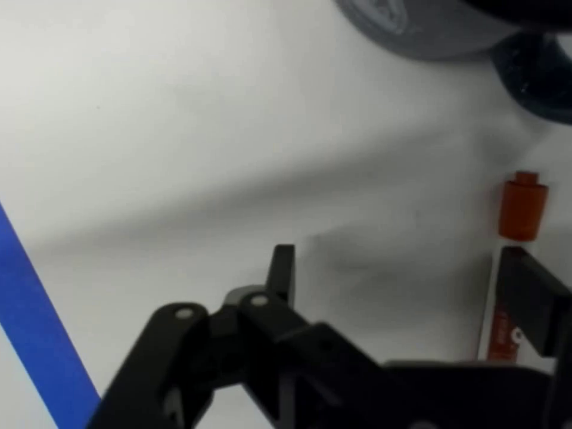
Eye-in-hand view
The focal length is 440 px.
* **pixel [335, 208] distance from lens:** 0.18 metres.
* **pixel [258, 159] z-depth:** 0.18 metres.
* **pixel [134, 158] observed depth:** 0.18 metres.
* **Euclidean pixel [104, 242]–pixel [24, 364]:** 0.07 metres.
